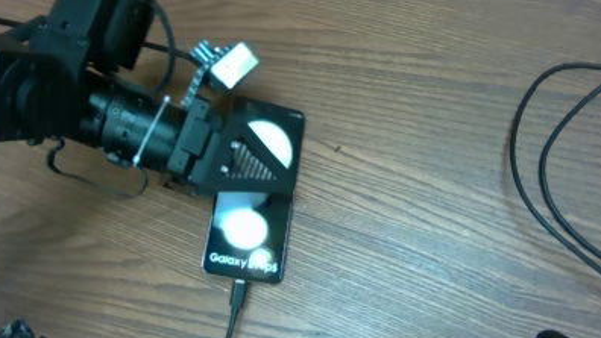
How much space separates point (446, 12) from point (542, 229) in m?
0.231

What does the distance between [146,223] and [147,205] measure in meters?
0.018

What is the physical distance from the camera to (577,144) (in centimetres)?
43.9

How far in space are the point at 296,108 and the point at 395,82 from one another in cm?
9.9

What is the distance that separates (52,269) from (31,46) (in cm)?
21.9

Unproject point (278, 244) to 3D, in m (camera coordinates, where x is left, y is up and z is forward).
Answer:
(0.019, -0.064, 0.416)

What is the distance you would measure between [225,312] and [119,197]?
156mm

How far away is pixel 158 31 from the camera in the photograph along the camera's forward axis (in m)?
0.535

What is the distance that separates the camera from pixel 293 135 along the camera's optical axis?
17.40 inches

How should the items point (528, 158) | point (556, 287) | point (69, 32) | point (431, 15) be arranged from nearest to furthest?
1. point (69, 32)
2. point (556, 287)
3. point (528, 158)
4. point (431, 15)

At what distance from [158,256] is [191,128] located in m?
0.147

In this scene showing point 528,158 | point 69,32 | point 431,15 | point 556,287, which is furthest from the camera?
point 431,15

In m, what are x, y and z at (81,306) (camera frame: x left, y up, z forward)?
(0.201, -0.126, 0.444)

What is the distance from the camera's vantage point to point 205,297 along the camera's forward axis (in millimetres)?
433

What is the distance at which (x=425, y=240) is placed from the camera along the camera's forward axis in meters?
0.427

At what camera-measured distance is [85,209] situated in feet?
1.559

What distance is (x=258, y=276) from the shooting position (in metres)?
0.409

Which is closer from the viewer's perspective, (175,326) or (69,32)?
(69,32)

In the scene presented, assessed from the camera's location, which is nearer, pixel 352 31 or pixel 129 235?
pixel 129 235

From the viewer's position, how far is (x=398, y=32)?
0.499 metres

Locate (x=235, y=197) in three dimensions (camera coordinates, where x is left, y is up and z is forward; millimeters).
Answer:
(55, -25, 420)

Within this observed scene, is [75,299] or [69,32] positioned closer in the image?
[69,32]

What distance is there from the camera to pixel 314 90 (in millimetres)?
488
